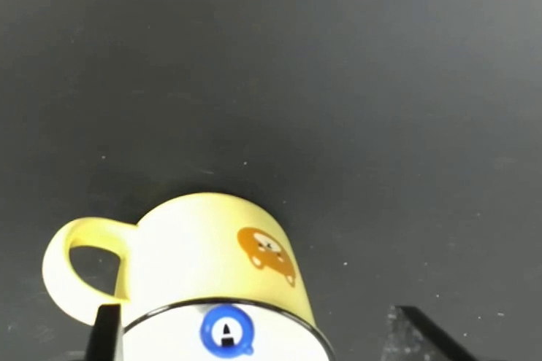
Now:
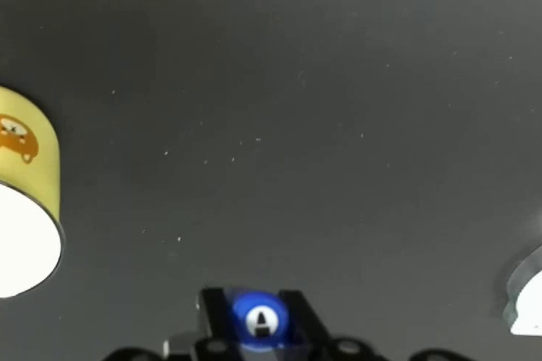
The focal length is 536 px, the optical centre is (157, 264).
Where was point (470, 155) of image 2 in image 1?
out of view
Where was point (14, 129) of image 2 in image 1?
[269, 245]
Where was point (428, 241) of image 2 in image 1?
out of view
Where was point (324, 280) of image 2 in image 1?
out of view
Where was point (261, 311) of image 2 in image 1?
moved
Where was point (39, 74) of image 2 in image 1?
[278, 186]
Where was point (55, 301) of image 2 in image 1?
out of view
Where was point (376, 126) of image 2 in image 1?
out of view
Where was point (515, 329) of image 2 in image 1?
out of view
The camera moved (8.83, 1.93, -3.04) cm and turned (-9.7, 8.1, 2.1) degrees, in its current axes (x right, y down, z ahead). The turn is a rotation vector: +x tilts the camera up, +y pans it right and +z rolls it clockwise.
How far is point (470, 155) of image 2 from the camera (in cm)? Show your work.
Match in image 1: out of view, so can't triangulate
Estimated depth: about 38.6 cm
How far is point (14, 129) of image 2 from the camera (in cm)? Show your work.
Match in image 1: (269, 245)
Lens distortion: small
Without the rotation = (269, 245) rotated by (9.7, -8.1, -2.1) degrees = (191, 151)
Disparity in x = 191 - 14 = 177 px
Pixels from centre = 191 - 157 = 34 px
Depth = (focal length * move right - pixels from centre * move ahead) / disparity = (536 * 8.83 - 34 * (-3.04)) / 177 = (4732.88 - (-103.36)) / 177 = 4836.24 / 177 = 27.3 cm
